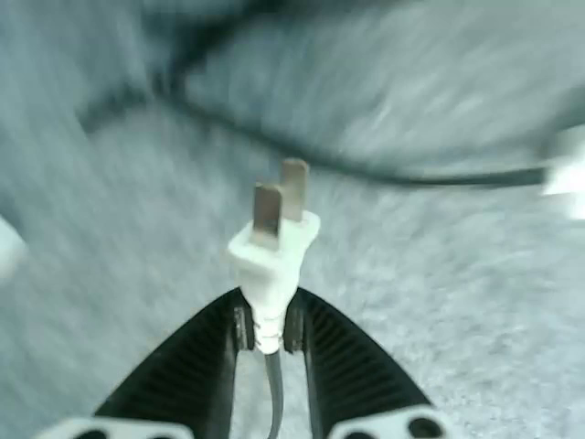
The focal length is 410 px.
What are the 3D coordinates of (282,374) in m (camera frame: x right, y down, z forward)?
(-0.008, 0.066, 0.175)

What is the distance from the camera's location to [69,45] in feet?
0.403

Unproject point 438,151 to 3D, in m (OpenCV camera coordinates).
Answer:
(0.047, -0.024, 0.143)

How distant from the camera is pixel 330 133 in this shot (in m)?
0.138

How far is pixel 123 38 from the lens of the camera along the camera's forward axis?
0.123m

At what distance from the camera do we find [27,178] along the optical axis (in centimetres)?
13.9

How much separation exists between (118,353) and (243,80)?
0.118 metres

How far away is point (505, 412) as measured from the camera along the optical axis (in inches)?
7.43

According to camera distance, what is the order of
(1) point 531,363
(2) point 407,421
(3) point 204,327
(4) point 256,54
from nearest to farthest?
(2) point 407,421
(3) point 204,327
(4) point 256,54
(1) point 531,363

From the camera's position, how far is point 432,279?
162 mm

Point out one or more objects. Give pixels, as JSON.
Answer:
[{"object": "white two-prong plug", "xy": [275, 245]}]

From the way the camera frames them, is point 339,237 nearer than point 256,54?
No

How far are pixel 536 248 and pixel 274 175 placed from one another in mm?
106

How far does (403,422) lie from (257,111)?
0.321 ft

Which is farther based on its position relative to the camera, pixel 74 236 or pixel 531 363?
pixel 531 363

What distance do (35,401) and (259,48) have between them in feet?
0.554

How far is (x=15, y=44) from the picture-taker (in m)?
0.122

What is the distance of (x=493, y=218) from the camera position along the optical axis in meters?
0.155
